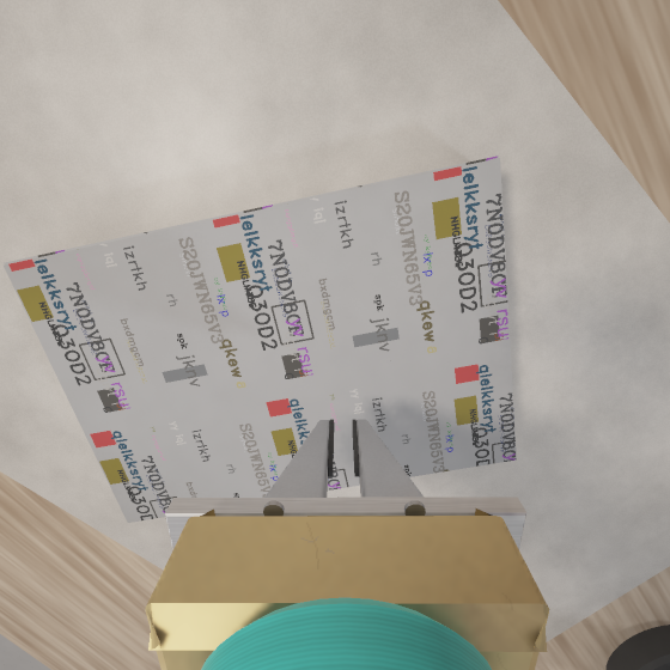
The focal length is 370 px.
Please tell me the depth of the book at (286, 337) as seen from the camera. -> roughly 7.1 inches
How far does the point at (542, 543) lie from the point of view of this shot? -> roughly 10.4 inches
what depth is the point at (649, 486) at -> roughly 9.7 inches
